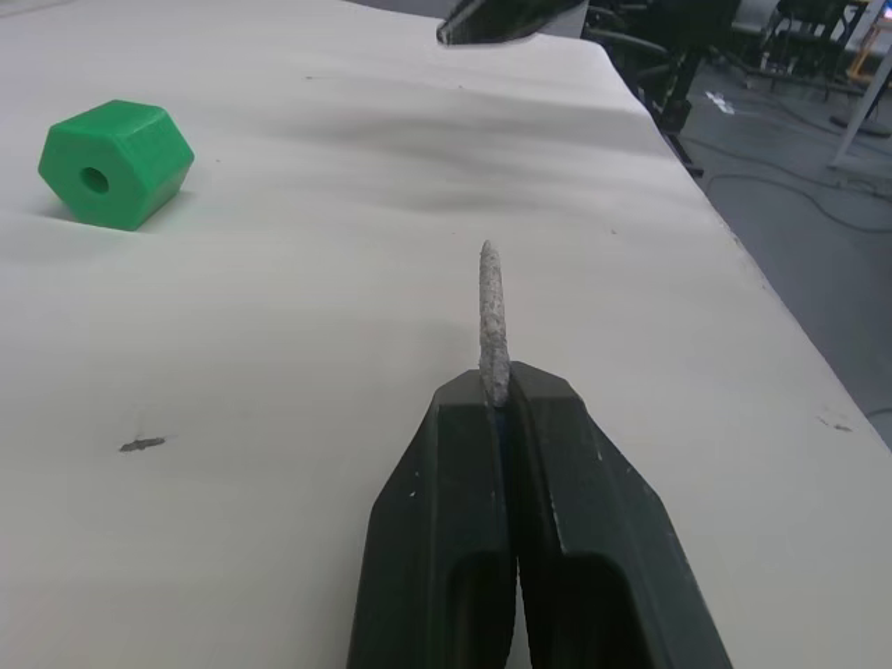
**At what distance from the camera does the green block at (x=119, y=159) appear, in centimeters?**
Approximately 14.8 centimeters.

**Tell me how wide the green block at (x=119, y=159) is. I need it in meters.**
Approximately 0.039 meters.

